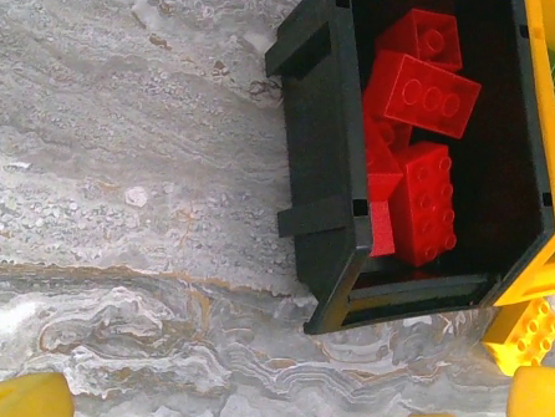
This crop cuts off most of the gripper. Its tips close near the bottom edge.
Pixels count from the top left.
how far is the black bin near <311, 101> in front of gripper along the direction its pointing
17.3 cm
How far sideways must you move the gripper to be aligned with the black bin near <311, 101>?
Right: 1.2 cm
